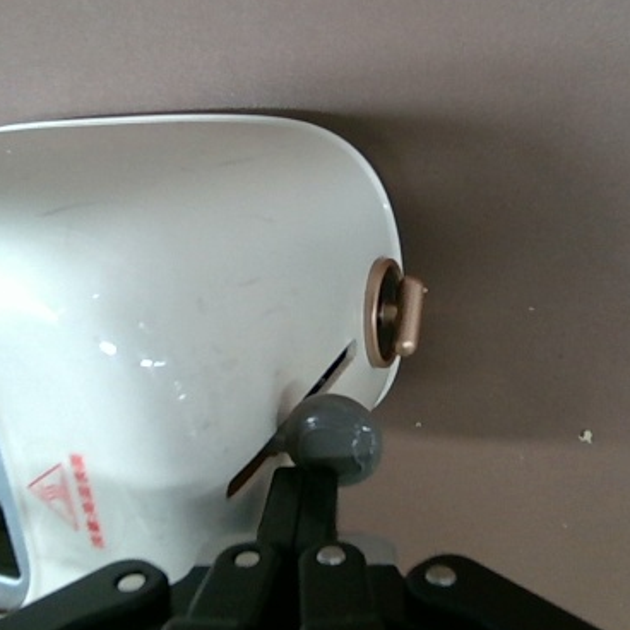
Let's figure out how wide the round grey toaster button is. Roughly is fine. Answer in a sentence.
Side to side, the width of the round grey toaster button is about 2 centimeters.

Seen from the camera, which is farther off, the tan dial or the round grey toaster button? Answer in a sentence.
Of the tan dial and the round grey toaster button, the one farther from the camera is the tan dial.

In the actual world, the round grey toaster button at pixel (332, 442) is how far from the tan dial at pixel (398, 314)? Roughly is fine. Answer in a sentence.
The distance from the round grey toaster button to the tan dial is 9 centimeters.

